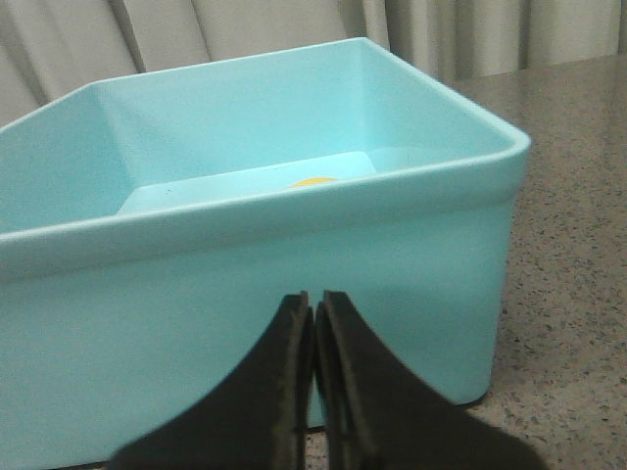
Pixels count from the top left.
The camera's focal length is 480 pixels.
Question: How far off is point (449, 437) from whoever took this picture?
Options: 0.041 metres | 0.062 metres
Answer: 0.062 metres

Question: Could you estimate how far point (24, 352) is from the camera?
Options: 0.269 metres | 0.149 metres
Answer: 0.149 metres

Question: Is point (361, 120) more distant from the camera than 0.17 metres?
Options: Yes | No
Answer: Yes

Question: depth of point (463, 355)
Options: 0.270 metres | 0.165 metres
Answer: 0.165 metres

